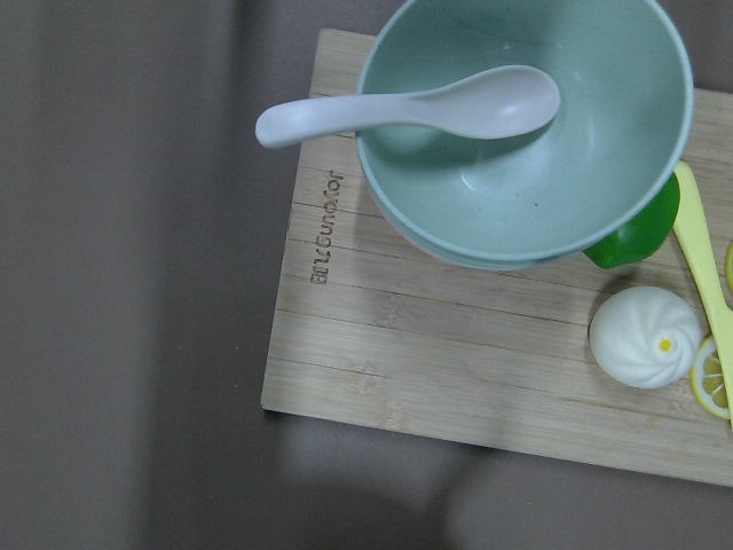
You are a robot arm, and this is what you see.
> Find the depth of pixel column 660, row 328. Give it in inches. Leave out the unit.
11.9
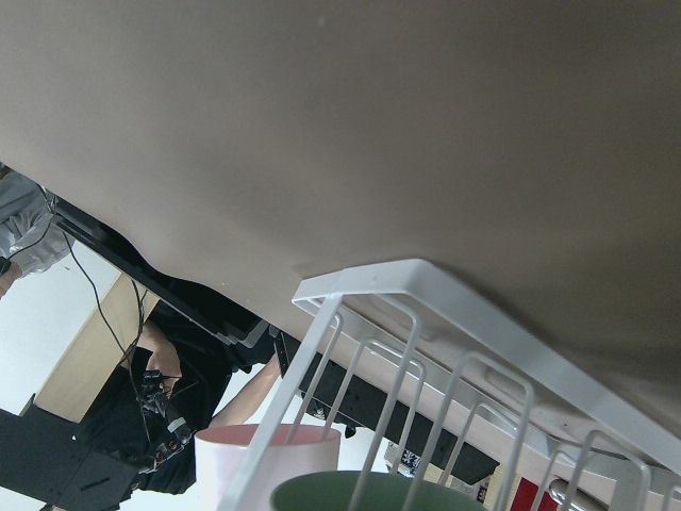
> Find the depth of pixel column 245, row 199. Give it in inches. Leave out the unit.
8.3
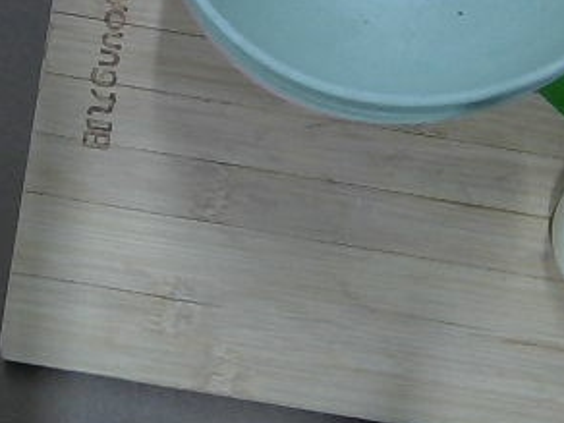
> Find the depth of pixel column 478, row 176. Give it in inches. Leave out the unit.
13.7
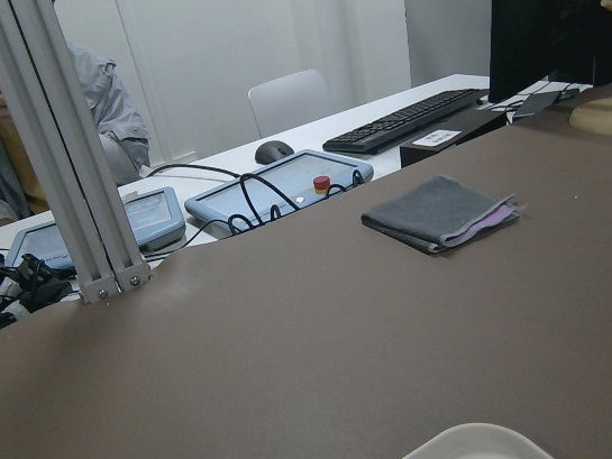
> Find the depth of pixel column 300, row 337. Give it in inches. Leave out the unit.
16.7
